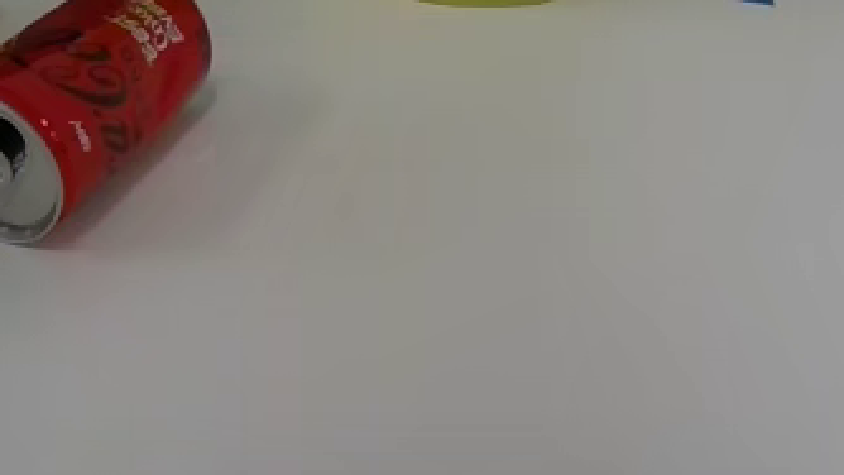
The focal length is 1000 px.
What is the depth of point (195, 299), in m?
0.292
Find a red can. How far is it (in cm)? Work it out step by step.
Pixel: (36, 127)
Edge pixels: (15, 39), (123, 166)
Span in pixels = √((123 - 15)² + (166 - 39)²) = 167 px
Actual span ≈ 5.1 cm
Depth = focal length · actual span / span in pixels = 1000 · 5.1 / 167 = 30.5 cm
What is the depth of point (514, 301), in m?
0.296
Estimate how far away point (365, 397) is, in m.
0.262
